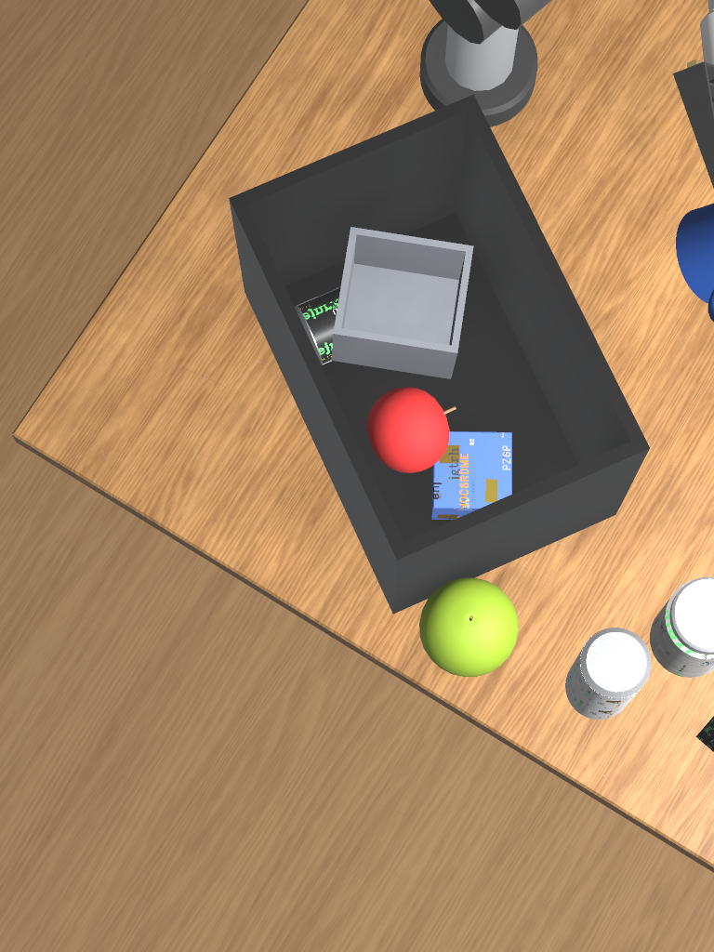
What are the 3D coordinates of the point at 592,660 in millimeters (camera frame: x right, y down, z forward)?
(175, 137, 1634)

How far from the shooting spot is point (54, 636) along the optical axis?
268.7cm

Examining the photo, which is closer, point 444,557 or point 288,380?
point 444,557

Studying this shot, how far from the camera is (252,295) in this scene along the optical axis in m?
1.784

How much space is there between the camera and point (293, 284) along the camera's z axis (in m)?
1.842

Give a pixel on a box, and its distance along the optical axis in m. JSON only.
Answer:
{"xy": [471, 473], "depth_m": 1.758}

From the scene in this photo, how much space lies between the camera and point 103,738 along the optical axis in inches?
104.61

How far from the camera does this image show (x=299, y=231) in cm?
173.3

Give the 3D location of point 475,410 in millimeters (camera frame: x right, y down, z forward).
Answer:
(98, -54, 1815)

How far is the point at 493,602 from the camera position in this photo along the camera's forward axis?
1713mm

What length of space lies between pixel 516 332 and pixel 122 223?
1.099 meters

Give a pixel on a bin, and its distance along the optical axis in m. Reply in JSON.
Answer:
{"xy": [402, 303], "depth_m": 1.779}

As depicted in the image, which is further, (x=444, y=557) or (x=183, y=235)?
(x=183, y=235)

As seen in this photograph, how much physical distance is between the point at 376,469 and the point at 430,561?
0.627 ft

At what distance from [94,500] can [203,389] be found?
0.930 m

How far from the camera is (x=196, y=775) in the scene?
264.6cm

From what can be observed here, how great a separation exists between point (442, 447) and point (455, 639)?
5.91 inches

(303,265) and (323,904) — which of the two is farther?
(323,904)

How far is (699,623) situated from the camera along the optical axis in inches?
65.12
